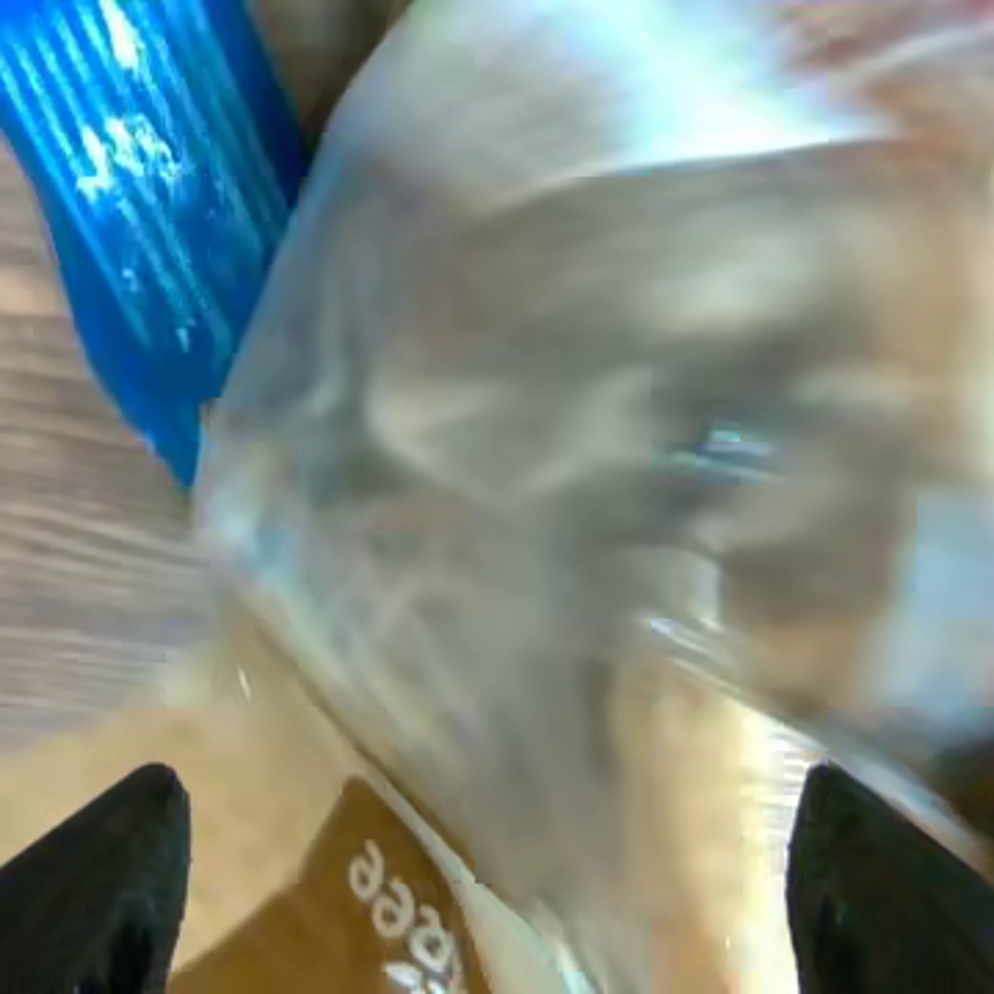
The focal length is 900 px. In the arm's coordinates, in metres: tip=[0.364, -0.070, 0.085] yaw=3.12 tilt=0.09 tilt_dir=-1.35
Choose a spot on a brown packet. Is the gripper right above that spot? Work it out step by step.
Brown packet: at (379, 898)
Where the gripper would land: (484, 511)
Error right in the image ≈ -0.016 m
Error up in the image ≈ -0.048 m
Image right, in the arm's axes = (cos(yaw), sin(yaw)) = (cos(3.12), sin(3.12)) = (-1.000, 0.022)
Image up, in the arm's axes = (-sin(yaw), cos(yaw)) = (-0.022, -1.000)
Move = error right × image right + error up × image up = -0.016 × (-1.000, 0.022) + (-0.048) × (-0.022, -1.000) = (0.017, 0.048) m
Goal = tip + move = (0.364, -0.070) + (0.017, 0.048) = (0.381, -0.022) m
Length of the move = √(0.017² + 0.048²) = 0.051 m
Lined up (within 0.02 m)? 0.051 ≥ 0.02, so no
